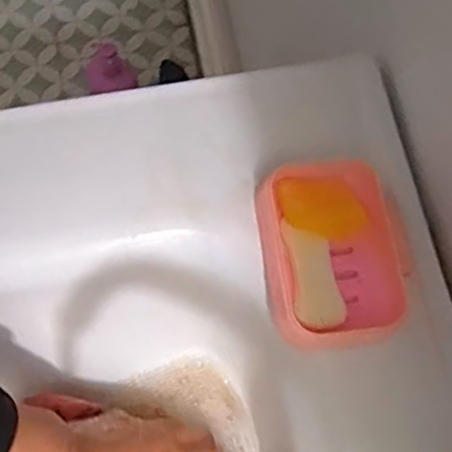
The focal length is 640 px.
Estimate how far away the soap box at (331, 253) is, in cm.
43.4
